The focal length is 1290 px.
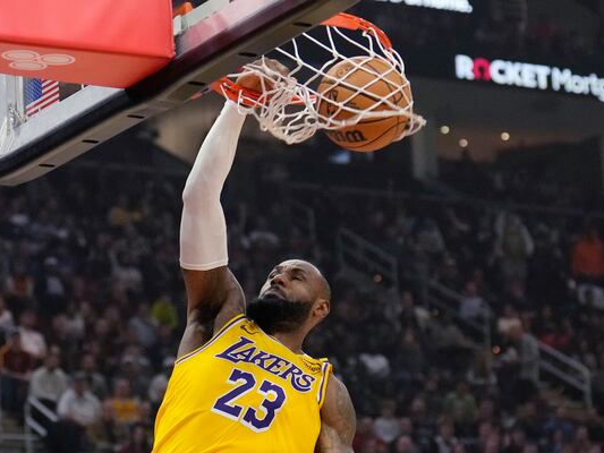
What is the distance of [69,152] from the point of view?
393cm

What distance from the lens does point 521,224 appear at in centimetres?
1724

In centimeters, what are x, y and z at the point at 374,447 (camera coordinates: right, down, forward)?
(66, 201, 1166)

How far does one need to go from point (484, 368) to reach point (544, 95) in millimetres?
5800

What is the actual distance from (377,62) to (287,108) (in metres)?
0.70

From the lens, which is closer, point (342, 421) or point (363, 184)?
point (342, 421)

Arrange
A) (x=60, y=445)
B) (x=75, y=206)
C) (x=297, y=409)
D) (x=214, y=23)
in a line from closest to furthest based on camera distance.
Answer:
(x=214, y=23), (x=297, y=409), (x=60, y=445), (x=75, y=206)

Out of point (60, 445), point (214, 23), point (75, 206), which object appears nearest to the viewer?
point (214, 23)

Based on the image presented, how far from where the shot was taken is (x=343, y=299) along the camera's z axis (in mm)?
14374

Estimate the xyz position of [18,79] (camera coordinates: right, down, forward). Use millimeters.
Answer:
(-917, -475, 4167)

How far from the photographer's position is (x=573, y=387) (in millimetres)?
15022

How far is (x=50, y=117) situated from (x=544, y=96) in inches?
610

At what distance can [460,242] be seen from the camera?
16572 mm

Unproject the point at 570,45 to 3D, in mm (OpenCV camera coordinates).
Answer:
(3548, -2387, 16974)

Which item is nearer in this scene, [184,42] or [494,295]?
[184,42]

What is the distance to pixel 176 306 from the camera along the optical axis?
1301cm

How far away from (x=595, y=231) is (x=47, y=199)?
25.6 feet

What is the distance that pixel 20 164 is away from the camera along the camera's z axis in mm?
4050

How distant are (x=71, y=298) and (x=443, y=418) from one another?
3.85 meters

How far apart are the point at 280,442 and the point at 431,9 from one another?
490 inches

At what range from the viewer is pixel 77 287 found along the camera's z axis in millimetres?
12483

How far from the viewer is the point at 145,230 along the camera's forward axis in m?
14.1

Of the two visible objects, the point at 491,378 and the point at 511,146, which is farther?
the point at 511,146
